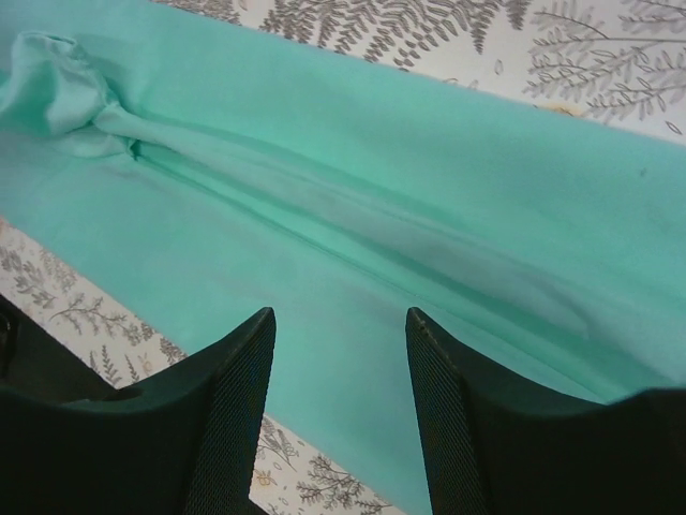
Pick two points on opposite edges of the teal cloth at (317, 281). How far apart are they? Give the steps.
Real span ≈ 22.3 cm
Endpoints: (280, 421), (376, 65)
Span in the image = √((376 - 280)² + (421 - 65)²) = 369 px
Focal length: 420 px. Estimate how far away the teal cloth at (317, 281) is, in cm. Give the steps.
Depth = focal length × real span / span in the image = 420 × 22.3 / 369 = 25.4 cm
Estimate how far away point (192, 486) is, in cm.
6.9
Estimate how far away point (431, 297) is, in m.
0.223
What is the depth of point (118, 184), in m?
0.334
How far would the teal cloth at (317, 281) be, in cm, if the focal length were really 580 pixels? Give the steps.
Depth = focal length × real span / span in the image = 580 × 22.3 / 369 = 35.1 cm
